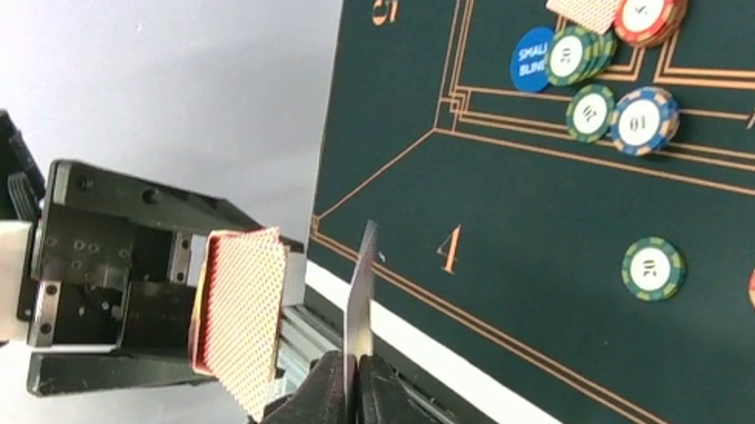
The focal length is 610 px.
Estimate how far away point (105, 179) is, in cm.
29.8
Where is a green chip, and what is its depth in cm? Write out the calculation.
Location: (654, 269)
Edge pixels: (621, 268), (684, 268)
Size in the image = 684 − 621 = 63 px
Physical size ≈ 3.9 cm
Distance from the camera = focal length × physical size / size in the image = 610 × 3.9 / 63 = 37.8 cm
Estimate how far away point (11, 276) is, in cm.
29.6
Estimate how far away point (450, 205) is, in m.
0.555
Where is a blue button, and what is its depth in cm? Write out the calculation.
Location: (527, 68)
Edge pixels: (527, 92), (534, 27)
Size in the image = √((534 − 527)² + (92 − 27)²) = 65 px
Physical size ≈ 4.8 cm
Distance from the camera = focal length × physical size / size in the image = 610 × 4.8 / 65 = 45.0 cm
